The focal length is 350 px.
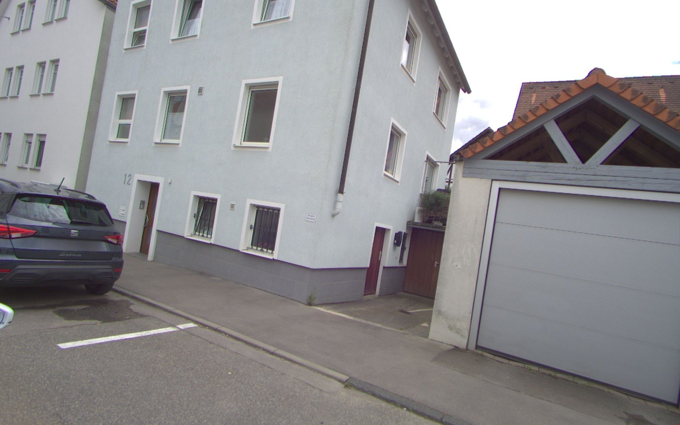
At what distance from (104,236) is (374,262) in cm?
625

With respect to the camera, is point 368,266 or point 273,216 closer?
point 273,216

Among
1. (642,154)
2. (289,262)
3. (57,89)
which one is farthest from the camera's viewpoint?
(57,89)

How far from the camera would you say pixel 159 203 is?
9161 mm

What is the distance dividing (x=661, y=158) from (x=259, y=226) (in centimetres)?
718

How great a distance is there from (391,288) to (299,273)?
14.2ft

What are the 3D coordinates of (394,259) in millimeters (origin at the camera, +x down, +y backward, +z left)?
(1065, -10217, -1557)

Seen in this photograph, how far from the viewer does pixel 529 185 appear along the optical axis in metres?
5.10

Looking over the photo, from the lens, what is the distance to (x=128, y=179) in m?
9.98

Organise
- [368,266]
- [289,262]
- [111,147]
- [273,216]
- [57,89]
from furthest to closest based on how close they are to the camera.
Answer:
1. [57,89]
2. [111,147]
3. [368,266]
4. [273,216]
5. [289,262]

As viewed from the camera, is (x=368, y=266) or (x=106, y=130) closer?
(x=368, y=266)

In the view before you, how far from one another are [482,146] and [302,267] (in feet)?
12.5

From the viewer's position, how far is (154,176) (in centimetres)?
935

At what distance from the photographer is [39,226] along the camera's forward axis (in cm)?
435

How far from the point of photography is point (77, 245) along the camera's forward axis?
4.72 metres

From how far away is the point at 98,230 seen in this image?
4.90 metres

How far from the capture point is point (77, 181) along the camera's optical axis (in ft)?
37.9

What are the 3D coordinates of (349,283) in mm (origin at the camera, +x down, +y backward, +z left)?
(1359, -8029, -179)

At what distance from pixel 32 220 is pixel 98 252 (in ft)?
2.79

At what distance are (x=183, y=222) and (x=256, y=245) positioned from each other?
7.08 feet

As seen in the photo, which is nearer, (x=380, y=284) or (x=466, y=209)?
(x=466, y=209)

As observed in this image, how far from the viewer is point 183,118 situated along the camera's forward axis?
9034mm

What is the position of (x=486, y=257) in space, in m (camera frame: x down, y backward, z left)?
(0.52, -5.32, -2.20)
